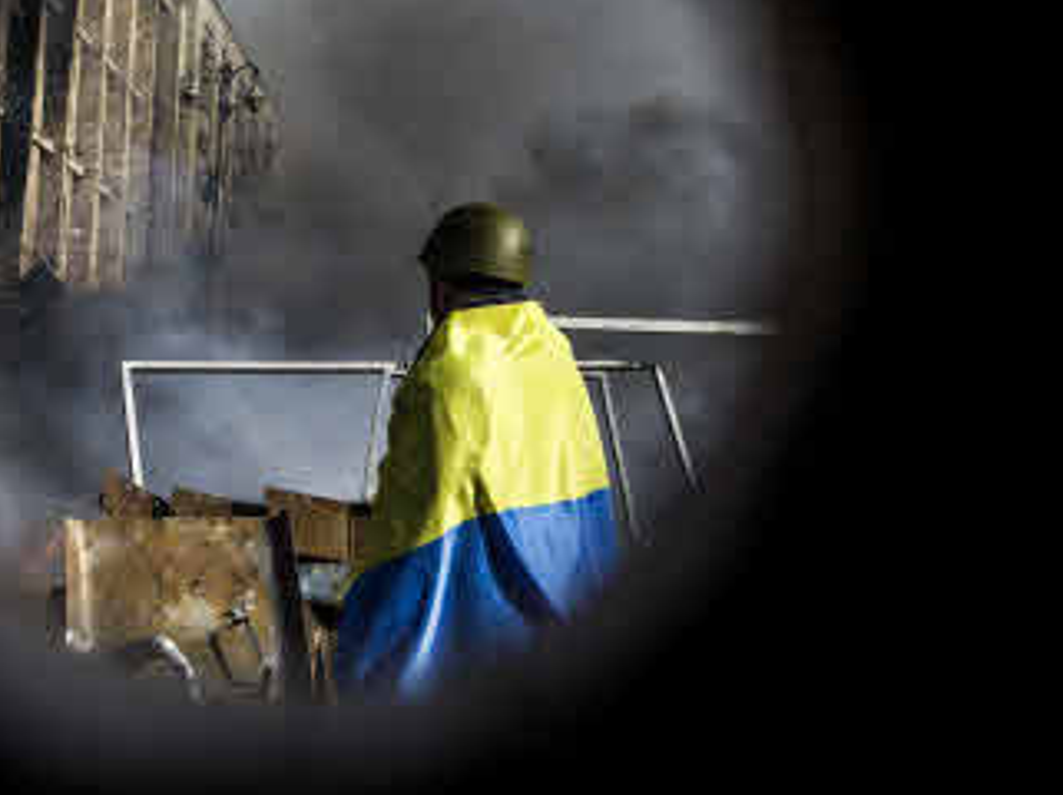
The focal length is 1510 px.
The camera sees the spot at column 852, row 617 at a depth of 206 cm.
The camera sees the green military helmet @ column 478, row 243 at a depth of 371 cm.
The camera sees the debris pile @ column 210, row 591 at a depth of 409 cm.
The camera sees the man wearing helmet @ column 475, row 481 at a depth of 339 cm.
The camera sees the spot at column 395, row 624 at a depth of 334 cm.
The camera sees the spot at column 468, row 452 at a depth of 338 cm.
